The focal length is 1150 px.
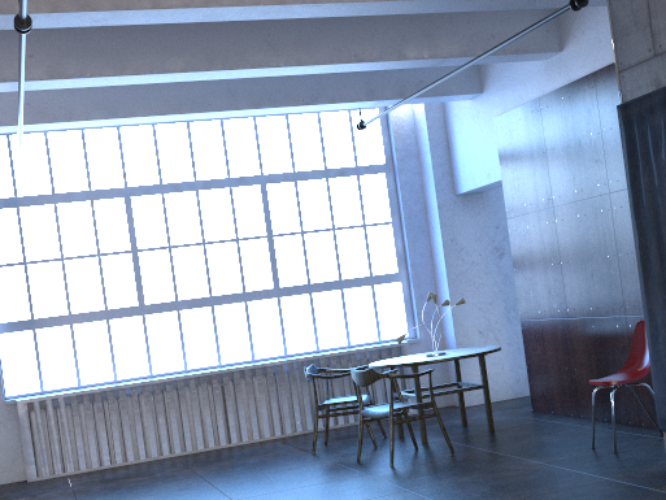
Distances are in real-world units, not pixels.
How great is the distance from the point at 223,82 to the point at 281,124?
1.96 meters

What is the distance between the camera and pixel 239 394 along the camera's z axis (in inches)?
509

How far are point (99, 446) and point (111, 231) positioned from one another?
7.68 ft

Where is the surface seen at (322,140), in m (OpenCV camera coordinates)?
(-0.11, -1.28, 13.74)

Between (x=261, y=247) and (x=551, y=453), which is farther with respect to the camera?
(x=261, y=247)

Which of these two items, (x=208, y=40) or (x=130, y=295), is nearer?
(x=208, y=40)

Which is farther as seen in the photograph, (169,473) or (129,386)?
(129,386)

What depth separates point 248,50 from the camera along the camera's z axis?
981 centimetres

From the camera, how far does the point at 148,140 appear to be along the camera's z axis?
13242 millimetres

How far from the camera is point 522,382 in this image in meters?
13.6

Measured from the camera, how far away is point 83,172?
1304 centimetres

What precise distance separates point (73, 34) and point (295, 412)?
530 centimetres

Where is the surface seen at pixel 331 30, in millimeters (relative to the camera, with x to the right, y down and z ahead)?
(-4, -1882, 10013)

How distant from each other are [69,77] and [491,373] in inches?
250

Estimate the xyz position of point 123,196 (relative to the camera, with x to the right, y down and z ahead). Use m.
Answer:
(-2.29, -0.58, 13.12)

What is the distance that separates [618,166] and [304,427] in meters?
5.16

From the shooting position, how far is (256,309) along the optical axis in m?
13.4

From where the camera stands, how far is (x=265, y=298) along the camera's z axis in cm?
1343

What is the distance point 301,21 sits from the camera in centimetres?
995

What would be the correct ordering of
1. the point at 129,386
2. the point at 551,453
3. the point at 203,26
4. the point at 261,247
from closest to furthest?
the point at 551,453 → the point at 203,26 → the point at 129,386 → the point at 261,247

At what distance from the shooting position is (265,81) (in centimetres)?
1185

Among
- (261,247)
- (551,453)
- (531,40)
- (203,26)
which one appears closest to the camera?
(551,453)

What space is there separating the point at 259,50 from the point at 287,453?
4071 millimetres
